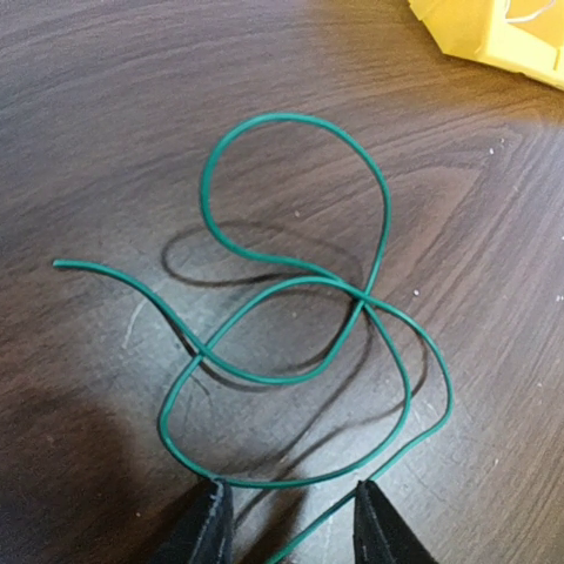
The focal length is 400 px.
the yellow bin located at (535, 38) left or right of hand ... right
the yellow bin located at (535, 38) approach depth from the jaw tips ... 180 millimeters
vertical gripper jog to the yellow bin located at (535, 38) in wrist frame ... up: 163 millimeters
